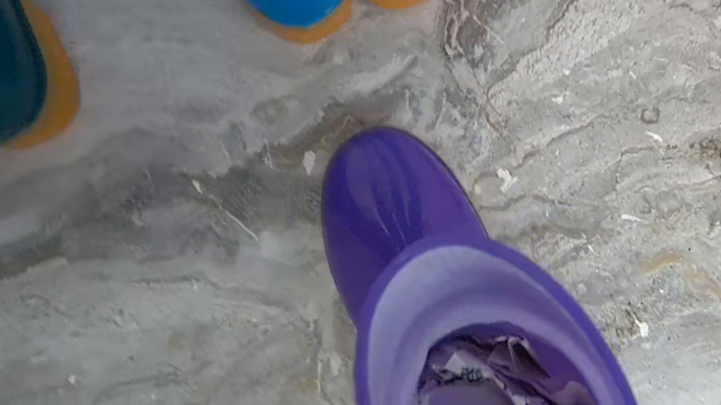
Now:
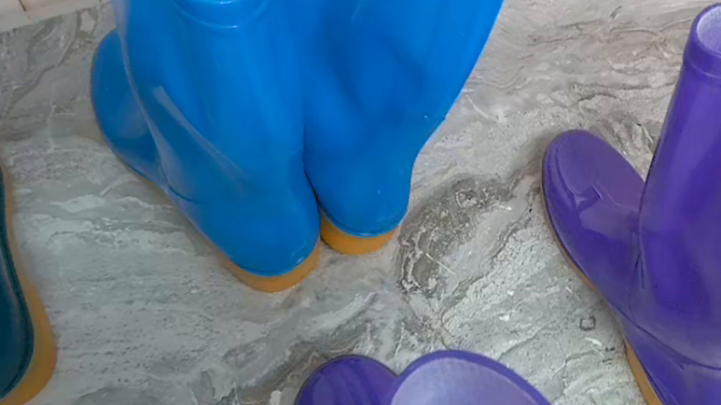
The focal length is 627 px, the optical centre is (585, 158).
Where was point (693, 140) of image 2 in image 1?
moved
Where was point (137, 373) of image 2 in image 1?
[165, 117]
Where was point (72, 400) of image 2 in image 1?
[100, 139]
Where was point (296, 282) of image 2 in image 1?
[326, 35]
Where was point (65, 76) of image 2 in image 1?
out of view
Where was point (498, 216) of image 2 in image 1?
out of view
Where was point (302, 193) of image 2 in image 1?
out of view
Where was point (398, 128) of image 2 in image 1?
out of view
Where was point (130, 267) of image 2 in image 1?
out of view
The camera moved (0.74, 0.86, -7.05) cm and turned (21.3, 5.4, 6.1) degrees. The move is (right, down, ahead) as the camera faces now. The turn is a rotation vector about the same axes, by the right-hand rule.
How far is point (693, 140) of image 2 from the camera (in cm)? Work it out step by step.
In image 1: it moved, so can't triangulate
Estimated depth ≈ 31.8 cm
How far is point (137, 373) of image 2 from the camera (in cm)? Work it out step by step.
In image 1: (165, 117)
Lens distortion: small, but non-square pixels can throw off triangulation
Estimated depth ≈ 38.9 cm
